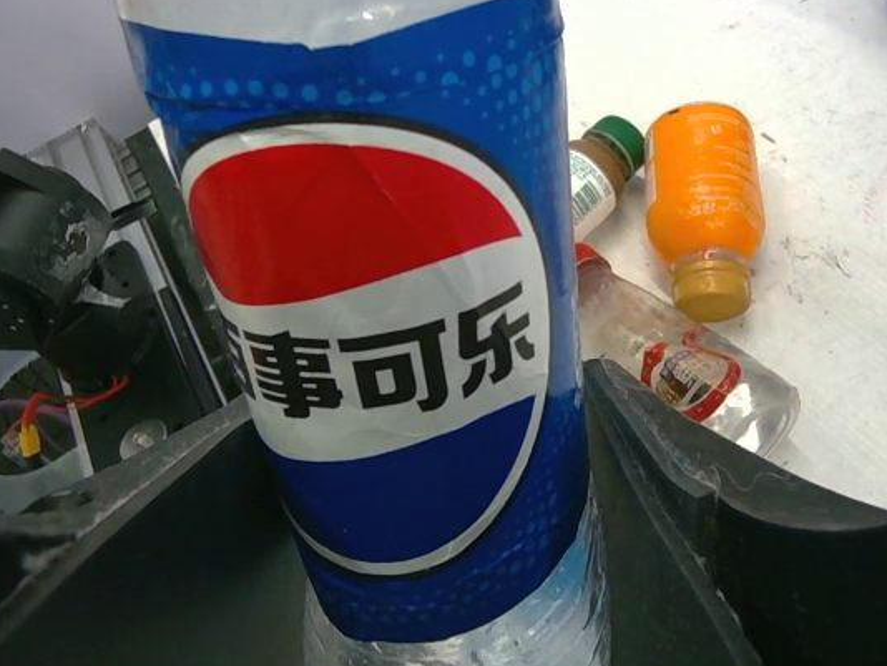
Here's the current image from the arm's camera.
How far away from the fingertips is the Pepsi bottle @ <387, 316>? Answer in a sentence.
I estimate 7.4 cm.
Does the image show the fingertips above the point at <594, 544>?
Yes.
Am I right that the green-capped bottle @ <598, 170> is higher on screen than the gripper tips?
Yes.
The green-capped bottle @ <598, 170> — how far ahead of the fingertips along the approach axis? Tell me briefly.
24.1 cm or so.
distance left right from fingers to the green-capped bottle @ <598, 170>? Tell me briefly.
About 7.8 cm right.
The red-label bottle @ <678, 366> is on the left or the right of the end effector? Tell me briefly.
Right, as far as I can tell.
